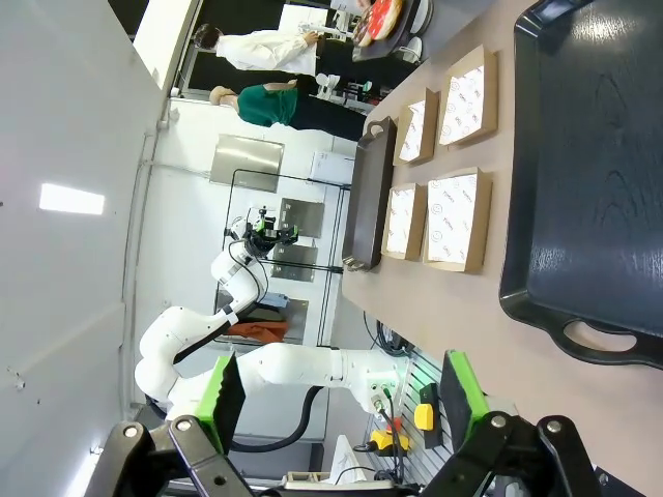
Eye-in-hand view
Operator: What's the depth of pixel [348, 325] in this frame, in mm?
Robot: 3807 millimeters from the camera.
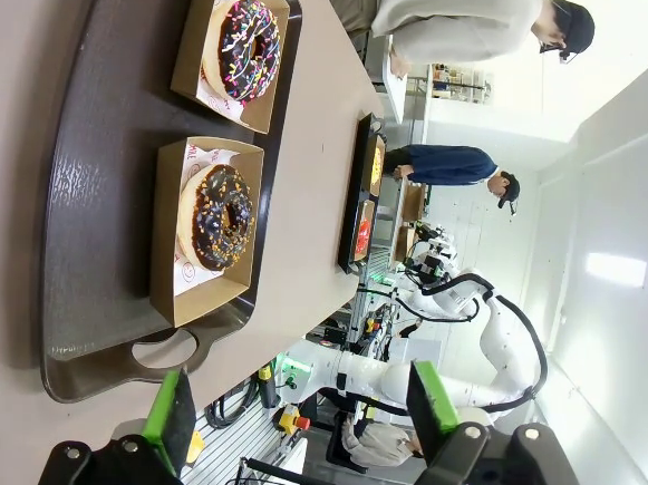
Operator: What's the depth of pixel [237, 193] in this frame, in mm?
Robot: 354 millimeters from the camera.
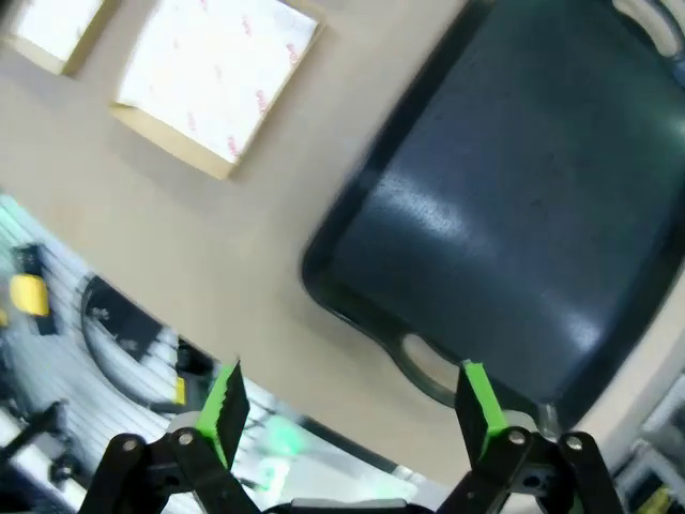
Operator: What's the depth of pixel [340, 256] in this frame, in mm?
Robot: 298 millimeters from the camera.
